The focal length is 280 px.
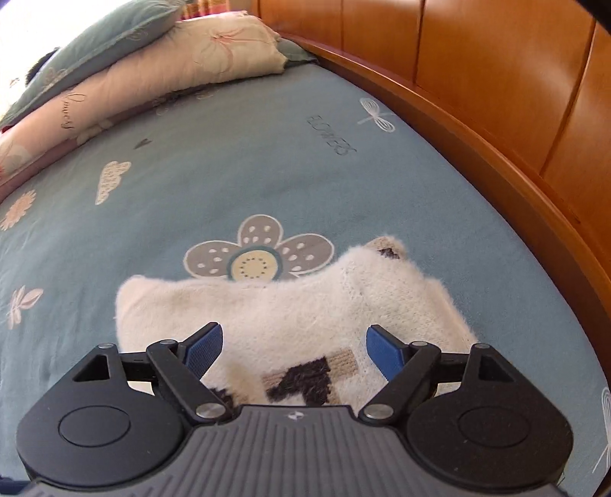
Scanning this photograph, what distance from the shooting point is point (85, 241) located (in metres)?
0.343

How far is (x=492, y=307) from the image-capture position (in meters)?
0.229

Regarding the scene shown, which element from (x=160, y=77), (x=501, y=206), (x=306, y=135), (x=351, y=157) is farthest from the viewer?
(x=160, y=77)

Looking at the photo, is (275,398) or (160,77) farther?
(160,77)

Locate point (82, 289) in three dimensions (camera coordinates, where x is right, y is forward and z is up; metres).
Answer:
(-0.282, 0.295, -0.036)

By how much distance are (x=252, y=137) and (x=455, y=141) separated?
31.3cm

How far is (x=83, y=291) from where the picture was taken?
0.293 metres

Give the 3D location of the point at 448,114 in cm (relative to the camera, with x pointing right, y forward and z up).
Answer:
(20.9, 31.0, 20.3)

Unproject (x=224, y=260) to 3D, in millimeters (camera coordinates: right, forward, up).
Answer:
(-77, 296, 1)

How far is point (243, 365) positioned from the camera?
159 mm

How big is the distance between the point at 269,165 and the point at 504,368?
369 millimetres

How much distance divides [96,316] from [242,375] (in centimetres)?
23.6

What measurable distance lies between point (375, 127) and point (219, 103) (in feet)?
1.139

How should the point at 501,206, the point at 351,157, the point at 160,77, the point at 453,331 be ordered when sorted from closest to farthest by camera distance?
1. the point at 453,331
2. the point at 501,206
3. the point at 351,157
4. the point at 160,77

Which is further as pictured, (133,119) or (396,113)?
(133,119)

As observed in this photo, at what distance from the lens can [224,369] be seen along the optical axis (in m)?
0.156

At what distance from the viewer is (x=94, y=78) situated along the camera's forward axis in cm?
48.5

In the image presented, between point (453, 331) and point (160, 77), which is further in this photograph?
point (160, 77)

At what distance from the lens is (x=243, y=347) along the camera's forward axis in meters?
0.168

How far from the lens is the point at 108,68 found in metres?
0.499

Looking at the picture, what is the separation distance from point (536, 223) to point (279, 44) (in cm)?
76.5

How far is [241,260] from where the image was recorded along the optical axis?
11.60 inches

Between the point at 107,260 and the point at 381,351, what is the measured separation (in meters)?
0.355
